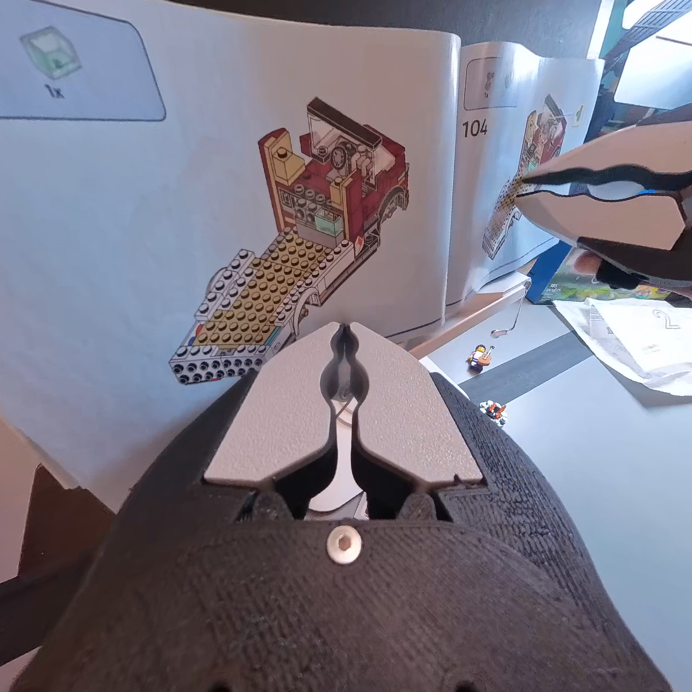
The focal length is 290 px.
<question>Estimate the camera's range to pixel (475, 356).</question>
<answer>From the viewpoint of this photo, pixel (475, 356) is 390 millimeters away.</answer>
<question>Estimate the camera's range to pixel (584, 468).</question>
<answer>From the viewpoint of this photo, pixel (584, 468) is 308 millimeters away.</answer>
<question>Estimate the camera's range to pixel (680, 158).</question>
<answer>From the viewpoint of this photo, pixel (680, 158) is 150 millimeters away.</answer>
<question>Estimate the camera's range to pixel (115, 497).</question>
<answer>From the viewpoint of this photo, pixel (115, 497) is 97 millimeters away.</answer>
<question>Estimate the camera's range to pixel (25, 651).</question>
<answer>From the viewpoint of this photo, pixel (25, 651) is 180 millimeters away.</answer>
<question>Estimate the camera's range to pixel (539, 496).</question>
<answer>From the viewpoint of this photo, pixel (539, 496) is 61 millimeters away.</answer>
